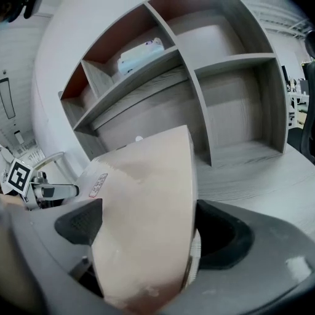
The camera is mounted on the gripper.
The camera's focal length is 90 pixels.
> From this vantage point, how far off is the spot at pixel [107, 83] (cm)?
I'd say 30.1 centimeters.
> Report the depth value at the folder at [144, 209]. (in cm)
Estimated at 7.0 centimeters.
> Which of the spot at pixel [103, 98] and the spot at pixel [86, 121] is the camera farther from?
The spot at pixel [86, 121] is the farther one.
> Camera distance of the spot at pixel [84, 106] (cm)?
44.6 centimeters, roughly.
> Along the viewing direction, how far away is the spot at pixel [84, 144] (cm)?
Somewhere near 45.8 centimeters.
